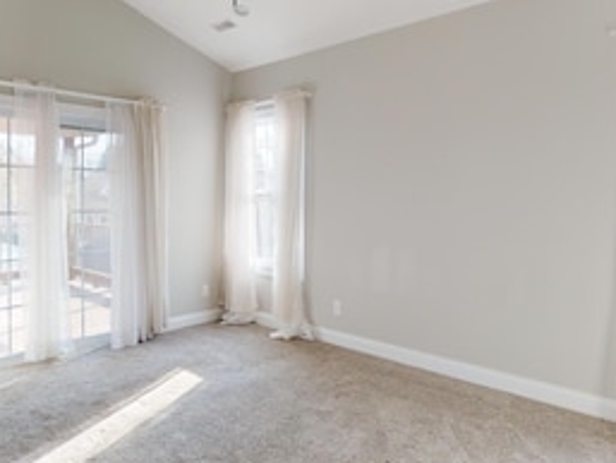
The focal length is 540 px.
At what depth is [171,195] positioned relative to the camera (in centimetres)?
504

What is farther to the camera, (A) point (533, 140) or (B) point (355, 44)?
(B) point (355, 44)

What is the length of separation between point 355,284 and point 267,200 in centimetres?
131

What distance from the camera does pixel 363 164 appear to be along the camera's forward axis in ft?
14.5

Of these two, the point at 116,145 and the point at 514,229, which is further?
the point at 116,145

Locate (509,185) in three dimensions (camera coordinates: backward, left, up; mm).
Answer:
(-3590, -1330, 318)

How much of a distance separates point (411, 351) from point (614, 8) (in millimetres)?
2679

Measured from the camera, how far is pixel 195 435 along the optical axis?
301 cm

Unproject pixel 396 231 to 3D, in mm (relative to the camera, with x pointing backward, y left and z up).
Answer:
(-4269, -693, 20)

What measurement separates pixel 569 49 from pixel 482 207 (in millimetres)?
1128

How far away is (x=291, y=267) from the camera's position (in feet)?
16.1

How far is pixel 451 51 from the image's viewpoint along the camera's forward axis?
3.81 metres

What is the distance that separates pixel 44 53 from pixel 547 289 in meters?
4.00

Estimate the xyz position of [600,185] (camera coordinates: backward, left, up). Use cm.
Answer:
(-322, -173, 28)

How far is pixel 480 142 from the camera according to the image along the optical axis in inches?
146

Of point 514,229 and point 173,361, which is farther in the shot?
point 173,361

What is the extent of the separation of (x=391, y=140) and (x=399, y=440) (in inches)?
87.4

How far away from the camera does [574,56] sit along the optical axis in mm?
3255

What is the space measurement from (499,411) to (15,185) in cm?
374

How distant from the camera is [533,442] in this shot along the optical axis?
9.77ft

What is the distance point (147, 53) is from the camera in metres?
4.70
